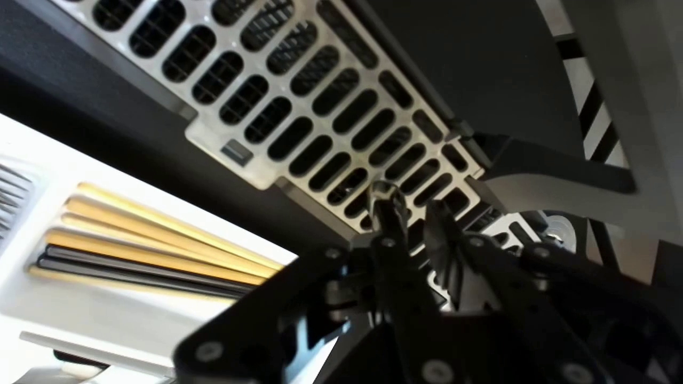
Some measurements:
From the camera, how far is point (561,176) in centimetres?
I'd estimate 16.9 cm.
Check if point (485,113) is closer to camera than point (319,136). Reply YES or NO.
NO.
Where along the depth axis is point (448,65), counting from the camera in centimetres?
36.6 cm, roughly.
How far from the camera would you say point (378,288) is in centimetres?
Its depth is about 9.8 cm.
